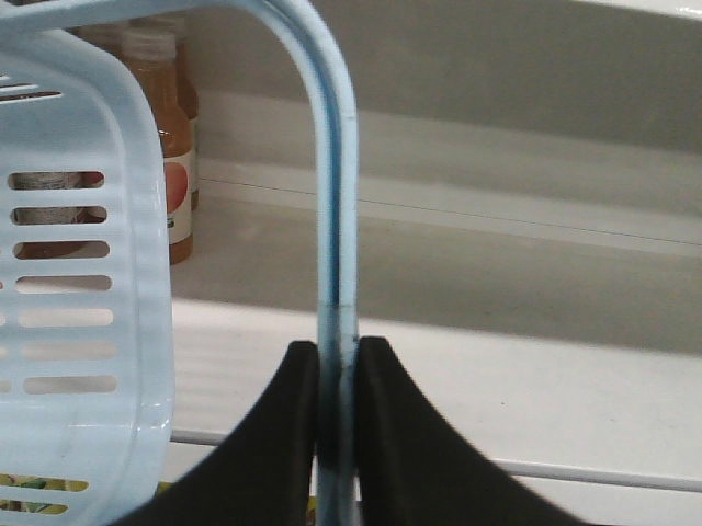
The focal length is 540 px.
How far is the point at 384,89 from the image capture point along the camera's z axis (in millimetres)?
583

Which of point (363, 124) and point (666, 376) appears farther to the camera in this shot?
point (363, 124)

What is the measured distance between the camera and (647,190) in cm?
64.8

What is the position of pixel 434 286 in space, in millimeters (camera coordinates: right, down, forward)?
(93, 43, 510)

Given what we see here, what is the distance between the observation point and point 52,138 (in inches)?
9.13

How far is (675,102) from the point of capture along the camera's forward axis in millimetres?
614

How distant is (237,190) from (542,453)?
16.46 inches

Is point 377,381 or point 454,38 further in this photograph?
point 454,38

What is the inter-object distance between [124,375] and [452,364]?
0.238 meters

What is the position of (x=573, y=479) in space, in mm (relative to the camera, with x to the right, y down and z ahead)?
(147, 148, 336)

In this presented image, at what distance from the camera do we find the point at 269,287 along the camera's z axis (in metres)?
0.469

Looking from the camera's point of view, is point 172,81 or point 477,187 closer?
point 172,81

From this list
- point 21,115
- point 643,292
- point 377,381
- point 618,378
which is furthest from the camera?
point 643,292

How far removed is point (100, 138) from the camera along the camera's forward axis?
0.237 metres

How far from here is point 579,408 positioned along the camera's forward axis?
1.258 feet

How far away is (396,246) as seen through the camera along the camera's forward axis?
1.889ft

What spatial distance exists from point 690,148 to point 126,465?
685 millimetres

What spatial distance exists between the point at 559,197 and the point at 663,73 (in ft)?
0.567

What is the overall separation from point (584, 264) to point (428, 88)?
10.32 inches

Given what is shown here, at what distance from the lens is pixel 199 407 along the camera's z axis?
13.27 inches

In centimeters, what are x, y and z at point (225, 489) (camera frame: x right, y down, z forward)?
(-1.3, 2.9, 6.3)

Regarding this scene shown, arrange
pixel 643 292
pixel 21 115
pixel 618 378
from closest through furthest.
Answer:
pixel 21 115 < pixel 618 378 < pixel 643 292

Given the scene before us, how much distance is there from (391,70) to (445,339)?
301 millimetres
